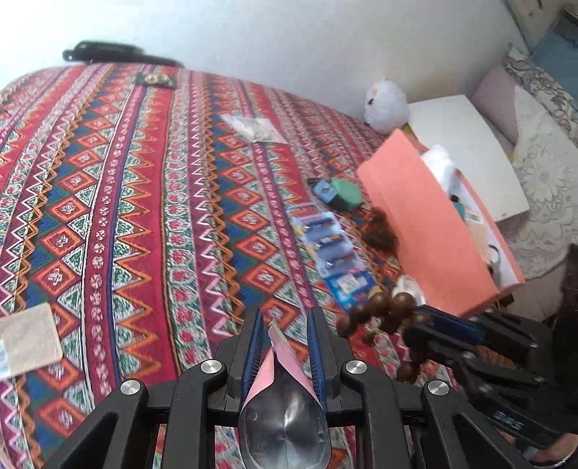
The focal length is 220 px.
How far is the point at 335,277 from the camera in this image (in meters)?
0.297

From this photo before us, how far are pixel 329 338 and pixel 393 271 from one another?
1.022ft

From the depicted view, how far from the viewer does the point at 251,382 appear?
69mm

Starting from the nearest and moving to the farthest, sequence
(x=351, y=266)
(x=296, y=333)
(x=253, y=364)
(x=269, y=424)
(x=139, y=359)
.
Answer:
1. (x=269, y=424)
2. (x=253, y=364)
3. (x=139, y=359)
4. (x=296, y=333)
5. (x=351, y=266)

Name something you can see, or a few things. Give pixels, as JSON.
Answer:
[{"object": "tan card", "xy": [27, 341]}, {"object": "white plush", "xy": [387, 105]}, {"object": "clear packet", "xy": [257, 128]}, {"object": "salmon box", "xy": [426, 224]}, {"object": "bracelet", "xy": [383, 307]}]

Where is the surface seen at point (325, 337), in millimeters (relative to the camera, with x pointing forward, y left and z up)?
(88, -17, -40)

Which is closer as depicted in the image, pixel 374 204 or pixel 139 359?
pixel 139 359

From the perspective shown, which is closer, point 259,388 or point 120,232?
point 259,388

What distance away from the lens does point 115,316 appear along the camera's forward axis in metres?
0.155

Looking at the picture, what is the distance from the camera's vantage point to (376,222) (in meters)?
0.375

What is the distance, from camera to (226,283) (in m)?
0.231

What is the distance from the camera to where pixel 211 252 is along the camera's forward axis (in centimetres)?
24.3

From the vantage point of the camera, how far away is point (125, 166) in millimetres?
243

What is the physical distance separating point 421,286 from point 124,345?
40.4 centimetres

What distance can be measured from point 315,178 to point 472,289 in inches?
13.02

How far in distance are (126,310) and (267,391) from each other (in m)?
0.175

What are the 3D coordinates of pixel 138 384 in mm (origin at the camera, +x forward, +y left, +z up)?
(54, 51, -49)

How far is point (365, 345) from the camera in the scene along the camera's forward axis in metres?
0.239
